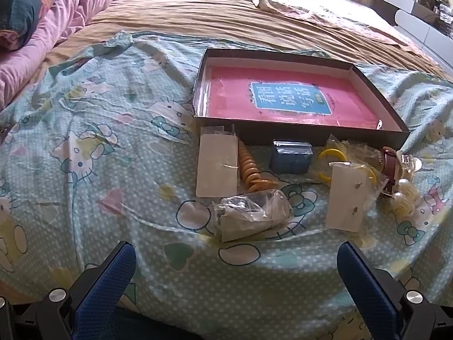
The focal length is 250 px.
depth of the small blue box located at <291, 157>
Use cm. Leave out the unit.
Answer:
25.2
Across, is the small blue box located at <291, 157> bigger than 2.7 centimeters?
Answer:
yes
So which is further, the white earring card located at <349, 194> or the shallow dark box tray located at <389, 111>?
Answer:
shallow dark box tray
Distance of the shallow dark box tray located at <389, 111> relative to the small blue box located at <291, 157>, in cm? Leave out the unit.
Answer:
22.5
